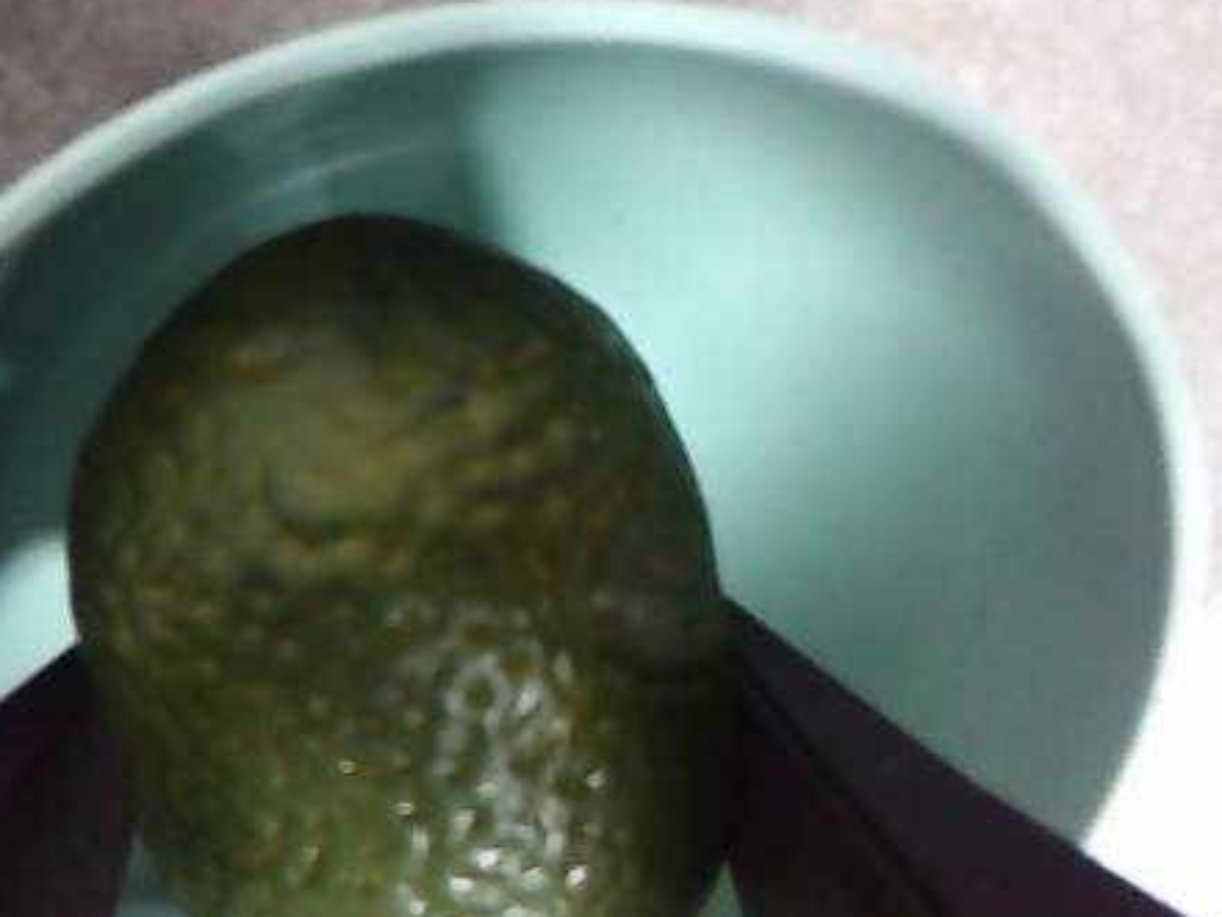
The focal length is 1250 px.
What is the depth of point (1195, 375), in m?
0.169
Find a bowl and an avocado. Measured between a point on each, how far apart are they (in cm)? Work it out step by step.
Bowl: pixel (899, 342), depth ~ 15.3 cm
Avocado: pixel (400, 605), depth ~ 8.5 cm
Offset in the image plane ~ 6.1 cm
Depth offset = 15.3 - 8.5 = 6.8 cm
Total distance = sqrt(offset in the image plane**2 + depth offset**2) = sqrt(6.1**2 + 6.8**2) = 9.1 cm
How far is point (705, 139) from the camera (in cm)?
14.5
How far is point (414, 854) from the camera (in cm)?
8.6
